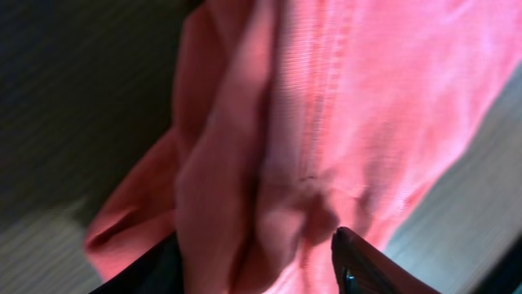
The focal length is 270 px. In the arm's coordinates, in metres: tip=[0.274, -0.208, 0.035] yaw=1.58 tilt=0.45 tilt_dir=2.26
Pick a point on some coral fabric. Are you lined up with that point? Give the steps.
Coral fabric: pixel (336, 91)
Where the gripper would land: (230, 198)
Gap right in the image ≈ 0.055 m
Gap up in the image ≈ 0.056 m
Image right, in the arm's axes = (cos(yaw), sin(yaw)) = (cos(1.58), sin(1.58)) = (-0.009, 1.000)
Image up, in the arm's axes = (-sin(yaw), cos(yaw)) = (-1.000, -0.009)
Move = gap right × image right + gap up × image up = 0.055 × (-0.009, 1.000) + 0.056 × (-1.000, -0.009) = (-0.056, 0.054) m
New position = tip + move = (0.274, -0.208) + (-0.056, 0.054) = (0.218, -0.154) m
Distance to move = √((-0.056)² + 0.054²) = 0.078 m
Lined up (within 0.02 m)? 0.078 ≥ 0.02, so no
